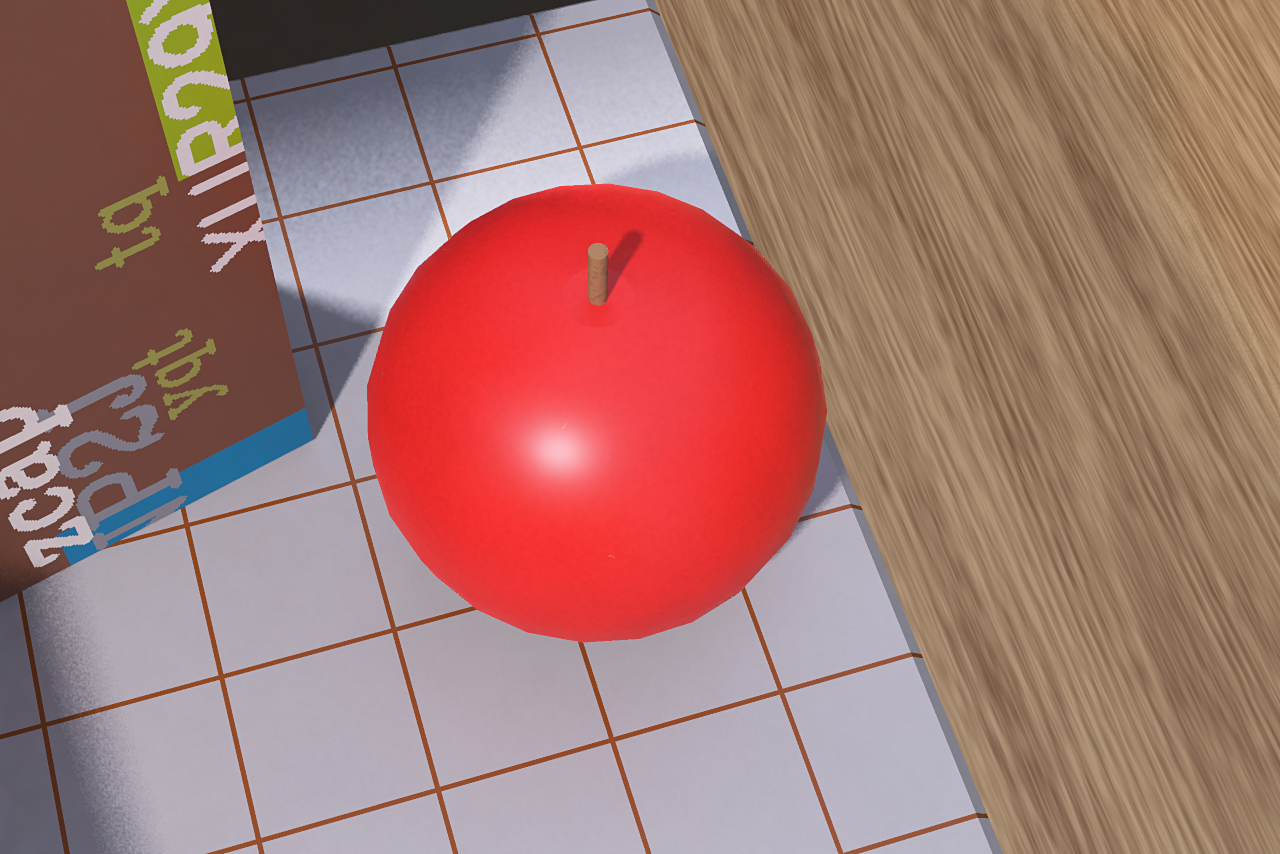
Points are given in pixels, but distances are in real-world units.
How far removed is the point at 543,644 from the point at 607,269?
69 mm

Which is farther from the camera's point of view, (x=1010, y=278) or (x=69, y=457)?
(x=1010, y=278)

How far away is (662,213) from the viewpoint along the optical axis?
0.27 meters

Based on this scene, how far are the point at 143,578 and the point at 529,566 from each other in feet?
0.24

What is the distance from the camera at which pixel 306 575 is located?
30.2 centimetres

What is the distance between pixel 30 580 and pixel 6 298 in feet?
0.21

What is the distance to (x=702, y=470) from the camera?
25.7cm

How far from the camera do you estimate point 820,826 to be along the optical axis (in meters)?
0.28

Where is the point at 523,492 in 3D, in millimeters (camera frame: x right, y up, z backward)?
(-14, -8, -256)

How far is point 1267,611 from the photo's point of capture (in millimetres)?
1264

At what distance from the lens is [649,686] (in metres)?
0.29

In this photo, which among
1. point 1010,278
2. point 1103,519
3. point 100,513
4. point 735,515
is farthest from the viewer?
point 1010,278

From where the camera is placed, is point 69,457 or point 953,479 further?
point 953,479

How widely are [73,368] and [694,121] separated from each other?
0.12 m

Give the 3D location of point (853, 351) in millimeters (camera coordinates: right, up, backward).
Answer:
(140, 50, -1351)

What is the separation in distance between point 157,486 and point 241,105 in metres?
0.08

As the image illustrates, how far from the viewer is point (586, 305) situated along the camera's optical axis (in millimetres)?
258

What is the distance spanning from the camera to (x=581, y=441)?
0.831 ft

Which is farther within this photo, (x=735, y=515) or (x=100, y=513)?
(x=100, y=513)

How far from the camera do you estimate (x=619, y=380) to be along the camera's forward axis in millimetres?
254

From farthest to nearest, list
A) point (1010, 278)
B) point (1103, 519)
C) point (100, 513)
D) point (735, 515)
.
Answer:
point (1010, 278) > point (1103, 519) > point (100, 513) > point (735, 515)

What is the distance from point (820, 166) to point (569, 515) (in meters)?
1.19

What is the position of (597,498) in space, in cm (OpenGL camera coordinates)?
(-0.5, -0.9, -25.5)
